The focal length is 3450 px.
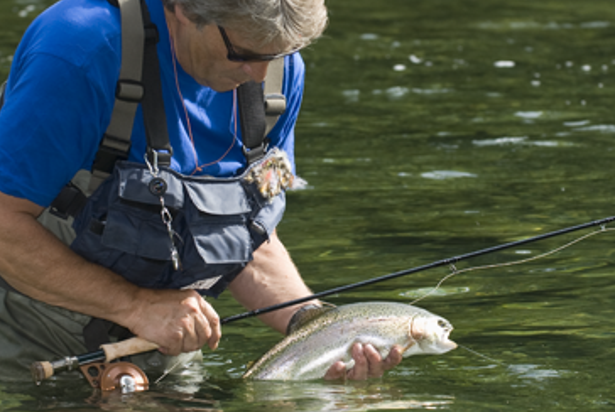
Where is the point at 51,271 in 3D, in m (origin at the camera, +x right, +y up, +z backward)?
(-0.65, -0.17, -8.83)

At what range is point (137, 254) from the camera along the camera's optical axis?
8.91 metres

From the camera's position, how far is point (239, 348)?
11316 mm

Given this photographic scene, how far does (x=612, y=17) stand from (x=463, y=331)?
572 inches

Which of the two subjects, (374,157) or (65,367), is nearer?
(65,367)

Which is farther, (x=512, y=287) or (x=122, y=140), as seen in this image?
(x=512, y=287)

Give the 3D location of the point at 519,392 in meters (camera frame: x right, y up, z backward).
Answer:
(0.62, -0.55, -10.11)

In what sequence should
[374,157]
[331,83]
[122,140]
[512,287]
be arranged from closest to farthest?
[122,140]
[512,287]
[374,157]
[331,83]

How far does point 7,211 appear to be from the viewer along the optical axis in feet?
28.0

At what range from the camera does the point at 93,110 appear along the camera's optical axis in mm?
8425

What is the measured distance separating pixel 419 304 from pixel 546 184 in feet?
11.1

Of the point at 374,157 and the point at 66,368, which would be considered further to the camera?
the point at 374,157

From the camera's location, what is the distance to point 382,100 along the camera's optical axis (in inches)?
794

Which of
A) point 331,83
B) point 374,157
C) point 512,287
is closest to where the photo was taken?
point 512,287

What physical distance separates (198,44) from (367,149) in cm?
907

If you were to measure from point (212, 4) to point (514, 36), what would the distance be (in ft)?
53.8

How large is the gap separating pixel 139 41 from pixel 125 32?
0.13ft

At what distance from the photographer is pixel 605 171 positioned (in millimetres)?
16300

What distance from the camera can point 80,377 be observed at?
10.0 m

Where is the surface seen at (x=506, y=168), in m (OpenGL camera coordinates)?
(0.96, 0.18, -16.73)

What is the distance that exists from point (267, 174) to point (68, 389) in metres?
1.09

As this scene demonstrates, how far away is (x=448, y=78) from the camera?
70.8 feet

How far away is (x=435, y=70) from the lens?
22162mm
